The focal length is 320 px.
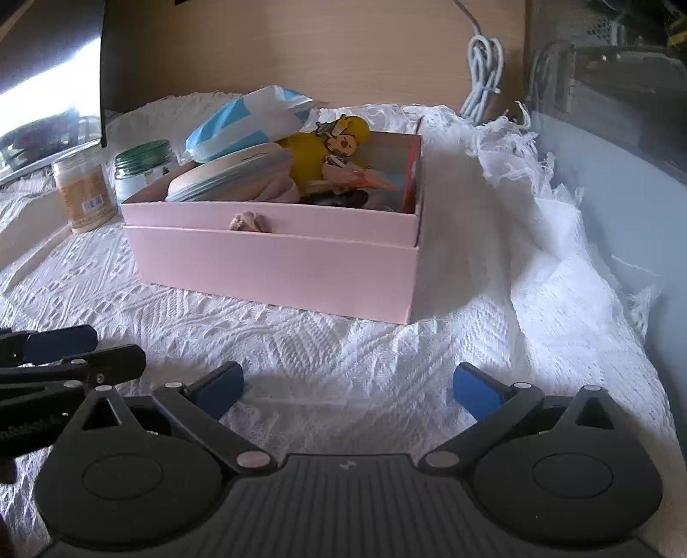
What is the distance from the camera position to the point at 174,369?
0.151m

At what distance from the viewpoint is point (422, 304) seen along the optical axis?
18.8 centimetres

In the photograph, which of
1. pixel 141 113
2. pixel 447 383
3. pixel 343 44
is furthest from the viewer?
pixel 141 113

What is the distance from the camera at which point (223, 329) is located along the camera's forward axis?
174 millimetres

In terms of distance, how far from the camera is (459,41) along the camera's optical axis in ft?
0.944

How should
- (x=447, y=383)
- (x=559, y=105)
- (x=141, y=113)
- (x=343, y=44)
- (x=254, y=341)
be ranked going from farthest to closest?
(x=141, y=113), (x=343, y=44), (x=559, y=105), (x=254, y=341), (x=447, y=383)

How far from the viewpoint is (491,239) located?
9.08 inches

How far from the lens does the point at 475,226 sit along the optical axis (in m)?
0.250

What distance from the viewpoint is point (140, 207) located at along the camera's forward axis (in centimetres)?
17.2

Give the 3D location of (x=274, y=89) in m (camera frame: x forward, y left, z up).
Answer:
(0.217, 0.059, 0.160)

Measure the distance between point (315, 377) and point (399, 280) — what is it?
6.3 cm

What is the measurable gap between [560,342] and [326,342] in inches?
4.59

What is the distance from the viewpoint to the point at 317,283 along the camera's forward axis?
17.3 centimetres

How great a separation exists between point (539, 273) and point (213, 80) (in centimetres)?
48.1

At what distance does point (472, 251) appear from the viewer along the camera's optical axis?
0.732ft

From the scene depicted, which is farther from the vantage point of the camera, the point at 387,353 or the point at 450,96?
the point at 450,96

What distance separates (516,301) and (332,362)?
0.364 feet

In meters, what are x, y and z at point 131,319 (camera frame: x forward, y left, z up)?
(0.179, 0.145, -0.021)

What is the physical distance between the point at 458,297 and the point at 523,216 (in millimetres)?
86

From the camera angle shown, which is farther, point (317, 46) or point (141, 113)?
point (141, 113)

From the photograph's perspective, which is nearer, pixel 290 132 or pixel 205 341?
pixel 205 341

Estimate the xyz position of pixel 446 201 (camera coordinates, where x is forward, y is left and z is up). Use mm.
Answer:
(289, -94, 83)

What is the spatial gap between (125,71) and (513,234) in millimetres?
646
